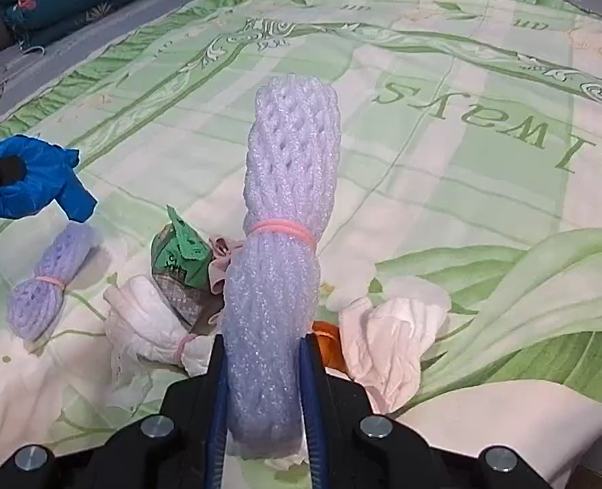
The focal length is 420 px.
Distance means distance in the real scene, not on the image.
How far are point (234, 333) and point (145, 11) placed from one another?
1.441 m

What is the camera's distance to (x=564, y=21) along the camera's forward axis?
1.848 ft

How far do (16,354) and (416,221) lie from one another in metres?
0.375

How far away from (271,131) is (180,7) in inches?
46.57

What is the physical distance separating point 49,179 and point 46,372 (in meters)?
0.166

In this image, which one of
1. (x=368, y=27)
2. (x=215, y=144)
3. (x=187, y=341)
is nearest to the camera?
(x=187, y=341)

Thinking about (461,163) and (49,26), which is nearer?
(461,163)

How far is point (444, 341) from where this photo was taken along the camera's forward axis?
0.266 meters

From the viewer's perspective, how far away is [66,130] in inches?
24.37

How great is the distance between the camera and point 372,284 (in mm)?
312

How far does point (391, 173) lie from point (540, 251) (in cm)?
16.4

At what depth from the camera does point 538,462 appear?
0.644 feet

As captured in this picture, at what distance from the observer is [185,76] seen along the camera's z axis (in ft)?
2.180

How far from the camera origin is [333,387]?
0.097 m

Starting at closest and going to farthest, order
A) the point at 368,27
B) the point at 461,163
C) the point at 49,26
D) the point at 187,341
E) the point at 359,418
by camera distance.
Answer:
the point at 359,418
the point at 187,341
the point at 461,163
the point at 368,27
the point at 49,26

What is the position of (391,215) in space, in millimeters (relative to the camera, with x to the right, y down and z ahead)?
(80, -25, 361)

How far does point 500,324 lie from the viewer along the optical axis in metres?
0.267

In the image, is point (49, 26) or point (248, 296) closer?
point (248, 296)

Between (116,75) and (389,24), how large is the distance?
553mm

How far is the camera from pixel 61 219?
43.5 centimetres

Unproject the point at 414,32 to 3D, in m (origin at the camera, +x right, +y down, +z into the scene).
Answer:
(0.197, -0.353, 0.617)

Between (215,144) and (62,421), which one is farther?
(215,144)

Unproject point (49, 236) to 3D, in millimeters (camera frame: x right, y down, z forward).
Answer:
(-287, -9, 414)
